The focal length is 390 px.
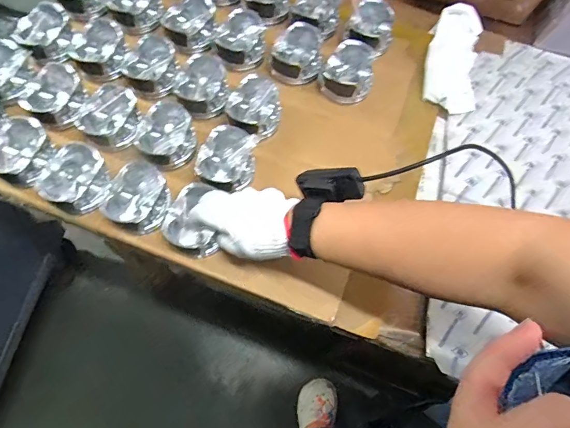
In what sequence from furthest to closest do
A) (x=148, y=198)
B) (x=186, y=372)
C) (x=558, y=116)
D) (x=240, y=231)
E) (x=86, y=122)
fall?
(x=186, y=372), (x=558, y=116), (x=86, y=122), (x=148, y=198), (x=240, y=231)

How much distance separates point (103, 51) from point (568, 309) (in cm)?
61.4

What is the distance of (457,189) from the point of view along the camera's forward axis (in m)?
0.553

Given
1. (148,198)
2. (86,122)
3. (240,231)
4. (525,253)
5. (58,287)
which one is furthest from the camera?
(58,287)

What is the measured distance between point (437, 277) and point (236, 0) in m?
0.538

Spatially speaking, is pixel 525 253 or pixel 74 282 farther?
pixel 74 282

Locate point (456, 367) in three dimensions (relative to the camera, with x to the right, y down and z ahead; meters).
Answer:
(0.194, 0.175, 0.460)

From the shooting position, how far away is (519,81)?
64.3cm

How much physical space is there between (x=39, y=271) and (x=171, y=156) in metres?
0.804

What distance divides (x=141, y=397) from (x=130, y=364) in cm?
11.1

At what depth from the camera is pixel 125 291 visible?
1.194 metres

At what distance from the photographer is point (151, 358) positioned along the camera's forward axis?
1.235 meters

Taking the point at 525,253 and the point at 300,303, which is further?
the point at 300,303

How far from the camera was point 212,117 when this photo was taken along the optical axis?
1.924 ft

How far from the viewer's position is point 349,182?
39.6cm

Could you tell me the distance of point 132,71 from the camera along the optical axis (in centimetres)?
55.9

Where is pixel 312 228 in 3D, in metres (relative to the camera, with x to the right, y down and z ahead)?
(0.025, 0.014, 0.378)

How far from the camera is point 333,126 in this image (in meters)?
0.605

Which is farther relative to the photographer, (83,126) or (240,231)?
(83,126)

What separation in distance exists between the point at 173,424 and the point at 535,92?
50.29 inches

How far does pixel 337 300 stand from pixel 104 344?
3.286 ft

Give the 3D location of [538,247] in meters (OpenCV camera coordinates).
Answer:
(0.170, 0.023, 0.277)

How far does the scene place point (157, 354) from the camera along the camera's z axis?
1240mm
